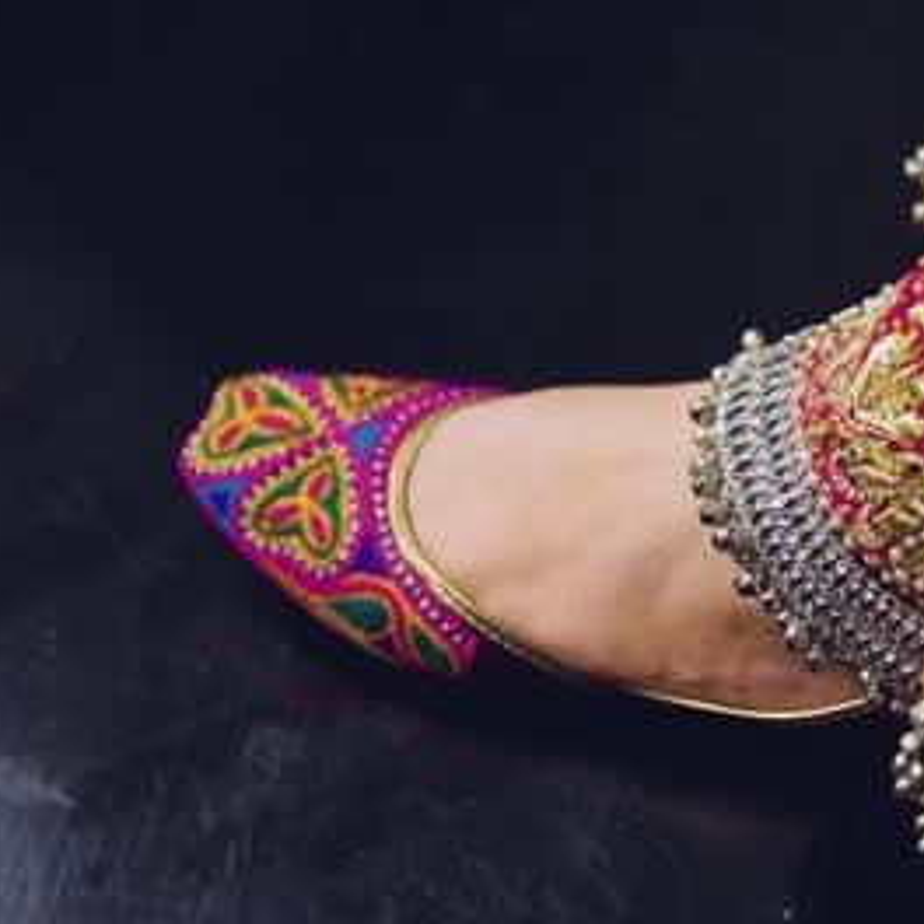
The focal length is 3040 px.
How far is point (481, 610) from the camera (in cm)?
84.4
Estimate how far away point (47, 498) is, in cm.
90.6
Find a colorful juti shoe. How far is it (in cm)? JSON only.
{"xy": [355, 512], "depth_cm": 87.0}
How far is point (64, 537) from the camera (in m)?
0.90
